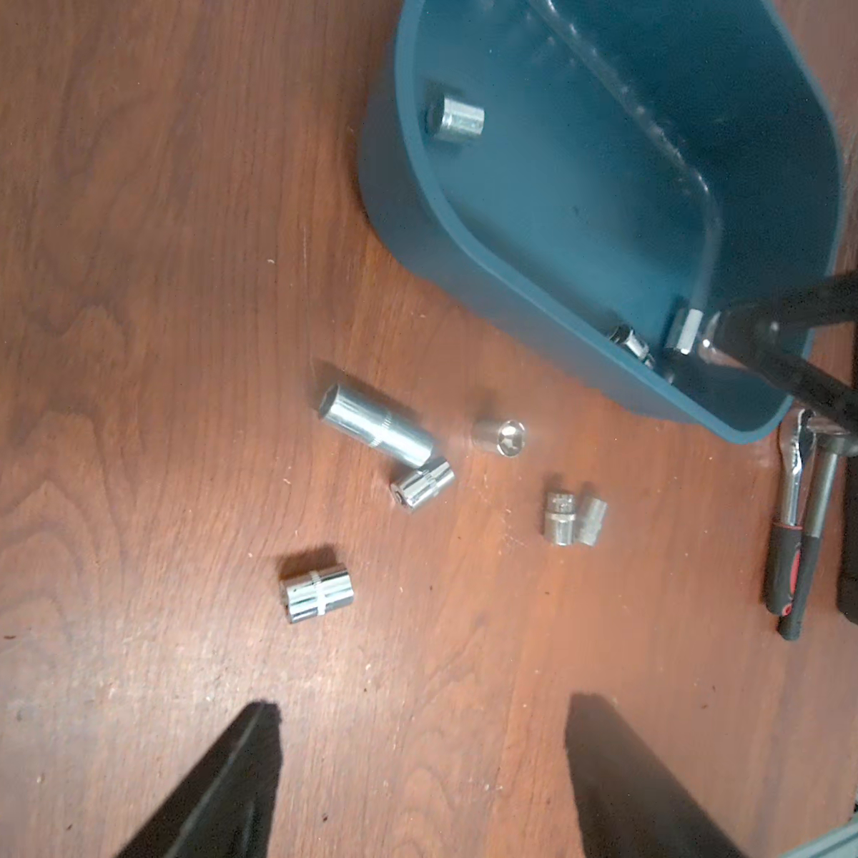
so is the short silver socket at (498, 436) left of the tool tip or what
No.
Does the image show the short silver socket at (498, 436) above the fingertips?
Yes.
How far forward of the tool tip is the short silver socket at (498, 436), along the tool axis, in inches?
5.4
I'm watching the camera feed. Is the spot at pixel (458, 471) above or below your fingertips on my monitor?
Above.
